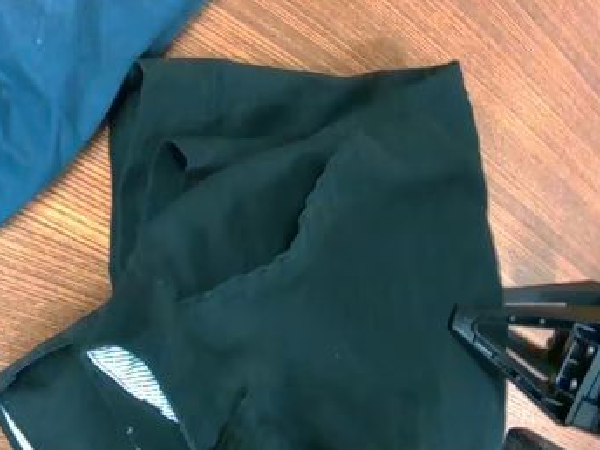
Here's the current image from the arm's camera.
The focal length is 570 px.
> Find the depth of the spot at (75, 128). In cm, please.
23.4 centimeters.
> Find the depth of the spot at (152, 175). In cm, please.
26.1 centimeters.
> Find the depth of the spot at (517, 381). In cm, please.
32.2 centimeters.
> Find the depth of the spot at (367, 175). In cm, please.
31.5 centimeters.
